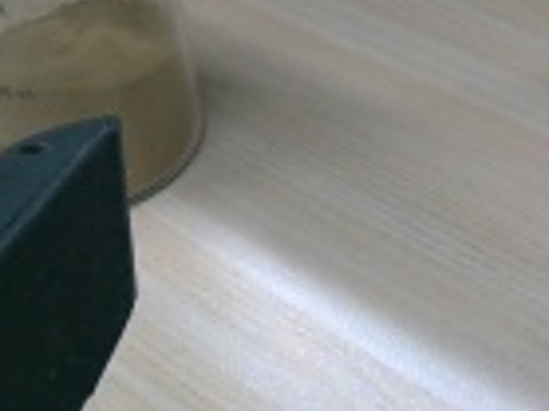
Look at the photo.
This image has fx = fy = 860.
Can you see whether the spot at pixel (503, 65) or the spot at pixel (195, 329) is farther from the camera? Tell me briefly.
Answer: It would be the spot at pixel (503, 65).
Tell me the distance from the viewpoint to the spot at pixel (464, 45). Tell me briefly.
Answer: I'd estimate 24.7 centimeters.
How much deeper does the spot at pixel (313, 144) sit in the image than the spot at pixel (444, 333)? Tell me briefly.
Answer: About 4.4 centimeters.
